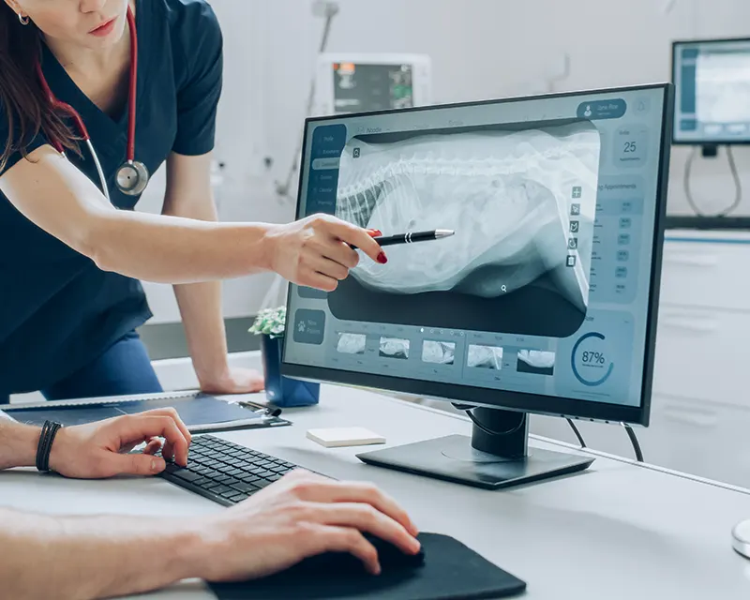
Question: Could you estimate how far the pen held in hand seen at [412, 237] is from the camera?
A) 5 feet
B) 19 feet
C) 10 feet
Answer: A

Question: In this picture, how far from the camera is the second monitor in background seen at [371, 82]?
A) 25 feet
B) 12 feet
C) 50 feet
Answer: B

Question: How far is the computer monitor seen at [496, 269] from me, looking through this camera?
A) 3 feet
B) 10 feet
C) 6 feet
Answer: C

